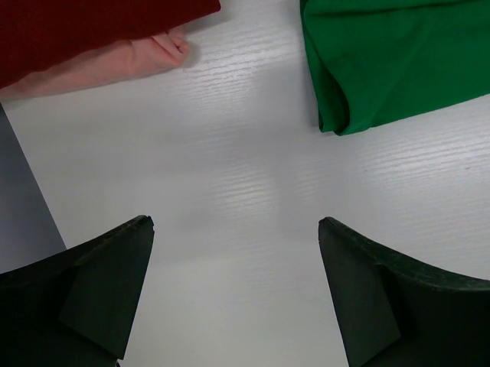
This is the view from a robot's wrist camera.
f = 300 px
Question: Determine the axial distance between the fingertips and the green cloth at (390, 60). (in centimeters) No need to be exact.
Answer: 10

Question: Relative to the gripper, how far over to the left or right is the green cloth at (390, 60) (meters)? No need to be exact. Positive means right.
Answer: 0.10

